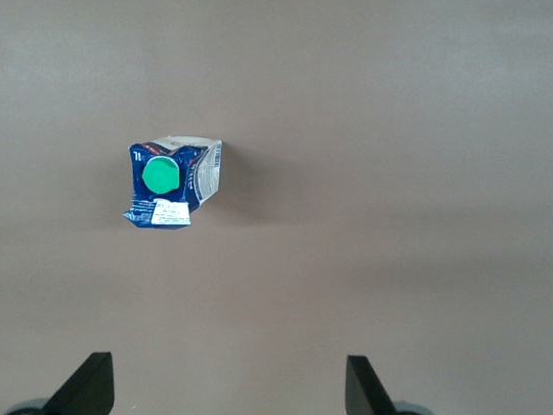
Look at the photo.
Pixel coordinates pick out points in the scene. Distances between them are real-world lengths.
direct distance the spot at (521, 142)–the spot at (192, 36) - 46cm
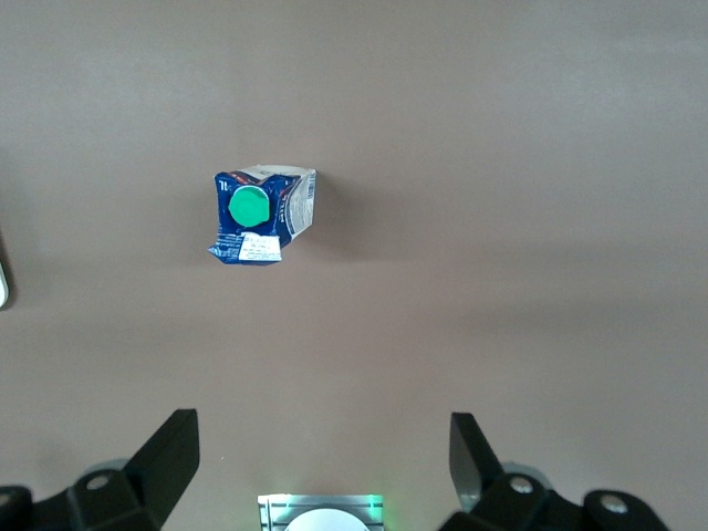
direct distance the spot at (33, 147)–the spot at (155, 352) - 31cm
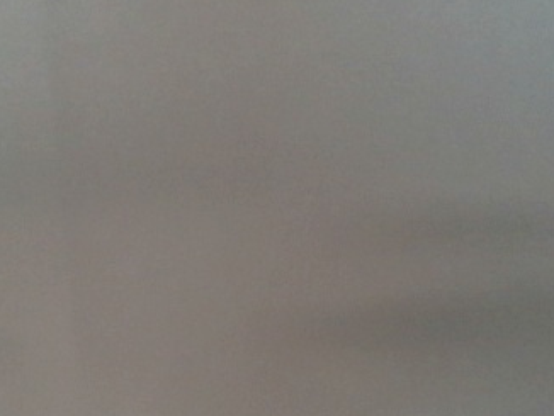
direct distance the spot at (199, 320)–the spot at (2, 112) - 25cm
